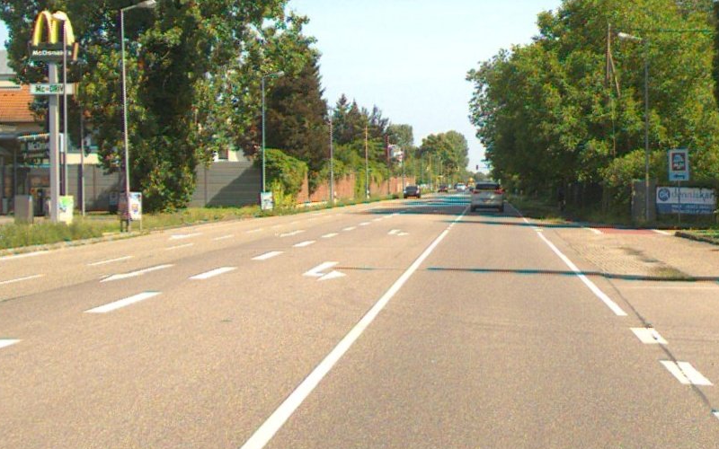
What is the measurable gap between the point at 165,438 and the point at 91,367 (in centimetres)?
350

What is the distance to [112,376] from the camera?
457 inches

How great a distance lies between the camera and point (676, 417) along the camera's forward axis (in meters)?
9.20

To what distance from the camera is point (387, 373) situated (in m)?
11.6

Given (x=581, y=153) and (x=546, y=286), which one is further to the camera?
(x=581, y=153)

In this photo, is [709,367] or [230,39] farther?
[230,39]

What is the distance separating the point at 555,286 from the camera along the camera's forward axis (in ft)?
69.8

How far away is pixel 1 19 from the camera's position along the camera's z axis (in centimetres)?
8115

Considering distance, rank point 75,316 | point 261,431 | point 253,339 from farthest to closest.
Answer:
point 75,316
point 253,339
point 261,431

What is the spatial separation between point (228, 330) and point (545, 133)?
5639cm

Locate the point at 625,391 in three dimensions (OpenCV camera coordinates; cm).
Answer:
(194, 117, 1051)

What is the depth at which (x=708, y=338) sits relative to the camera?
47.3ft

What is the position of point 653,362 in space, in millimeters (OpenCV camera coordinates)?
(2504, 1131, 12238)

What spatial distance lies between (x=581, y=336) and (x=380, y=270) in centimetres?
1076

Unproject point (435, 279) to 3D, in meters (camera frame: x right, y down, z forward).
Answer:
(1.19, 0.83, 22.90)

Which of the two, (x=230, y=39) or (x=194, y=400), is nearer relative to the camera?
(x=194, y=400)

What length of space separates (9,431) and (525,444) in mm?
3191

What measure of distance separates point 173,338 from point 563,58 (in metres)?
65.3

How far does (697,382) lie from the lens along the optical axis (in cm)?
1103

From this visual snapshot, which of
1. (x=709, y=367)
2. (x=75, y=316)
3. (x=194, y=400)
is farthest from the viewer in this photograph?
(x=75, y=316)

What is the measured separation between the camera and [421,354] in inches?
517

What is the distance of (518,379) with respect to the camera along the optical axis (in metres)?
11.3

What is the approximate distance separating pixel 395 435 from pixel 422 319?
24.3 ft
